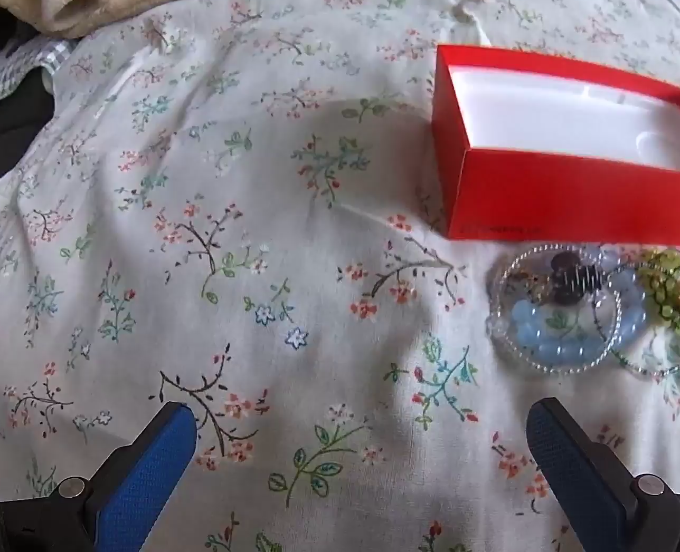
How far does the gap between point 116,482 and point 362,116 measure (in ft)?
0.724

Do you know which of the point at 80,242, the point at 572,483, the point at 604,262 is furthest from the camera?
the point at 80,242

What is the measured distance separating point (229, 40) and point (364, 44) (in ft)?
0.523

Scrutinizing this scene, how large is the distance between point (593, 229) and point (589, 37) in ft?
0.871

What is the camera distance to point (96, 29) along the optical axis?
42.6 centimetres

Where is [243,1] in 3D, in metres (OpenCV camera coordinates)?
(-0.115, -0.312, 0.345)

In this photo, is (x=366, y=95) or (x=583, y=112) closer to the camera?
(x=583, y=112)

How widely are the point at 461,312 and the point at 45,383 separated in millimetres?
232

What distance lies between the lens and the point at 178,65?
1.123 ft

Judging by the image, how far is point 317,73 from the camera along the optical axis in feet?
0.843

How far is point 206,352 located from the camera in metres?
0.161

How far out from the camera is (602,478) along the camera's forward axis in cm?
6.0

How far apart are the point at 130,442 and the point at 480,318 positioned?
167 millimetres

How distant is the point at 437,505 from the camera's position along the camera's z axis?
4.66 inches

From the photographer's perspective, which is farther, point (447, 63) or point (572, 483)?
point (447, 63)

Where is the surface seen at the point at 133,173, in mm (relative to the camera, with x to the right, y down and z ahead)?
(-153, -76, 247)

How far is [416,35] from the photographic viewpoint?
0.270 metres

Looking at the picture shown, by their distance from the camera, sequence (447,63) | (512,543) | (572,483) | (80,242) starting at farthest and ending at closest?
(80,242) → (447,63) → (512,543) → (572,483)

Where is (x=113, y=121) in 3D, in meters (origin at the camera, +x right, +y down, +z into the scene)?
(-0.226, -0.153, 0.309)

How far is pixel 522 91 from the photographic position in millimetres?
179

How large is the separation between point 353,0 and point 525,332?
0.359 metres

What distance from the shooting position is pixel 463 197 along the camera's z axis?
0.502 ft

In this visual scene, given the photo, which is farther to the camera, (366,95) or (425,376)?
(366,95)
